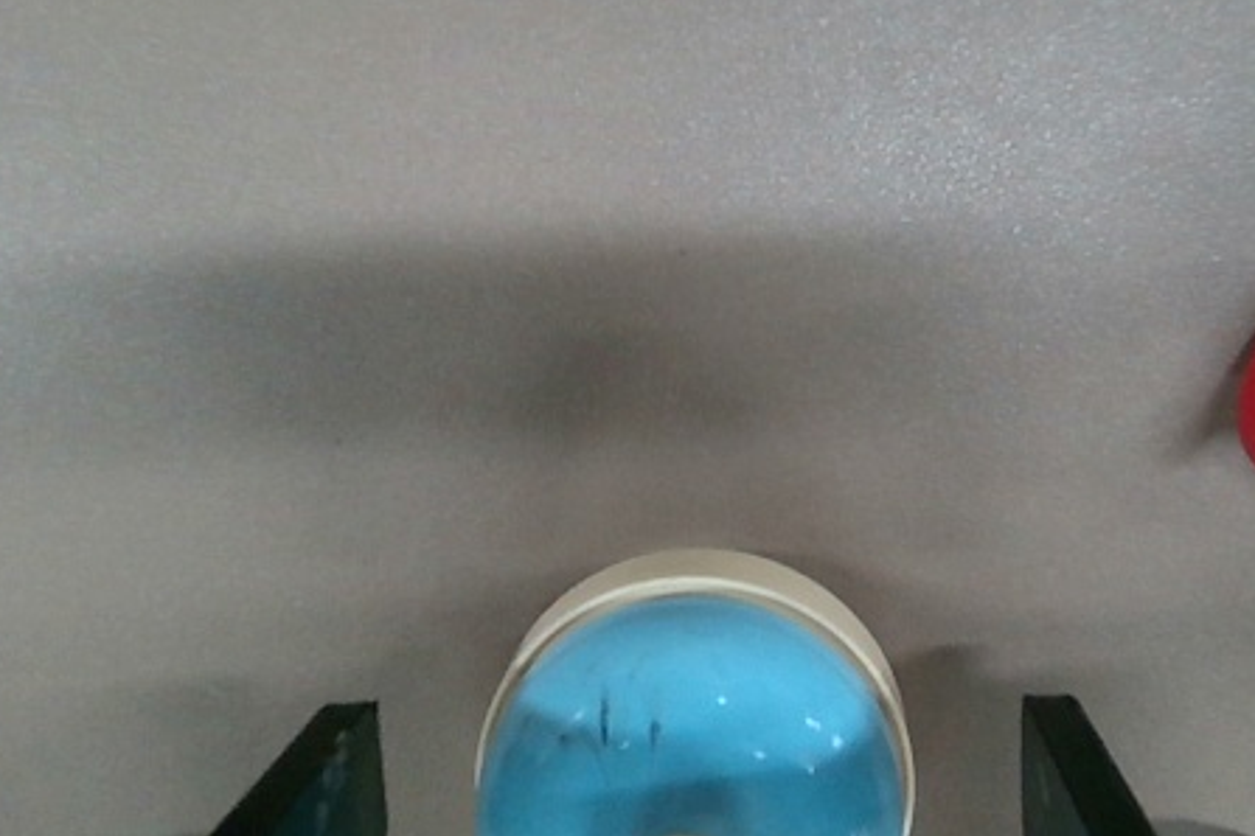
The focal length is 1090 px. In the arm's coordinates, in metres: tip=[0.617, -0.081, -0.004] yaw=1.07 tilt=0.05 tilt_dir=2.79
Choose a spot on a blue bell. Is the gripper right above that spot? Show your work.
Blue bell: at (692, 792)
Going straight down, the gripper lands at: (701, 719)
Offset right in the image ≈ 0.001 m
Offset up in the image ≈ 0.005 m (measured parallel to the ground, though from here the point appears below the landing spot)
Image right, in the arm's axes = (cos(yaw), sin(yaw)) = (cos(1.07), sin(1.07)) = (0.480, 0.877)
Image up, in the arm's axes = (-sin(yaw), cos(yaw)) = (-0.877, 0.480)
Move = offset right * image right + offset up * image up = 0.001 * (0.480, 0.877) + 0.005 * (-0.877, 0.480) = (-0.004, 0.003) m
New position = tip + move = (0.617, -0.081) + (-0.004, 0.003) = (0.613, -0.078) m
Length of the move = sqrt((-0.004)^2 + 0.003^2) = 0.005 m
Lined up (within 0.02 m)? 0.005 < 0.02, so yes
